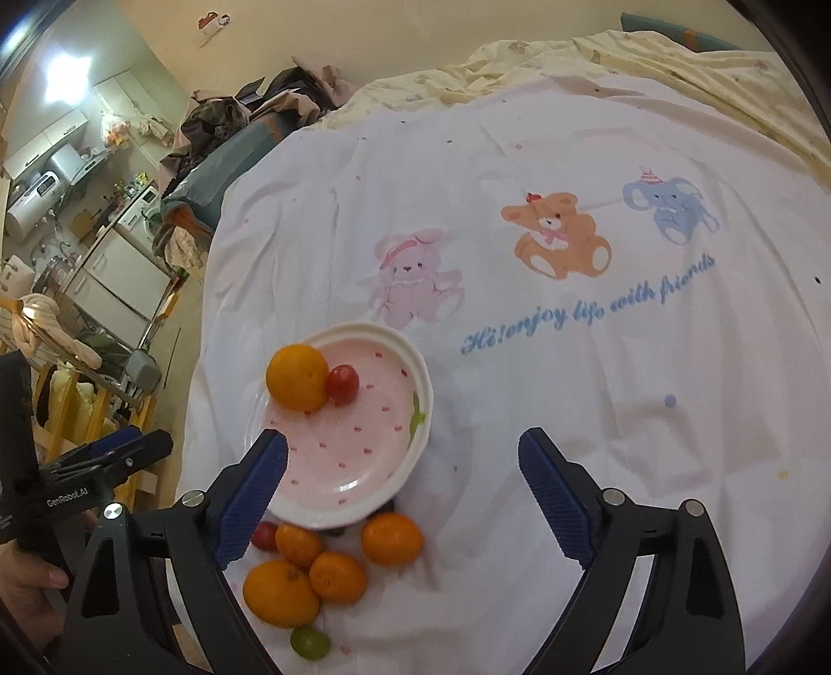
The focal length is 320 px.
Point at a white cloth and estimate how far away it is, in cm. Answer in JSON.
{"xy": [633, 397], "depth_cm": 19.1}
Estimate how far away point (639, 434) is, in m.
0.177
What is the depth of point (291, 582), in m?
0.183
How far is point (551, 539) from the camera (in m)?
0.164
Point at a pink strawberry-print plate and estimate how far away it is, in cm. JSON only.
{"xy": [353, 455], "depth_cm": 26.7}
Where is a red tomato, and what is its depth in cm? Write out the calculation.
Location: (342, 383)
Endpoints: (342, 364), (342, 404)
Apparent span = 404 − 364 = 40 px
Real span ≈ 3.7 cm
Depth = focal length × real span ÷ apparent span = 320 × 3.7 ÷ 40 = 29.6 cm
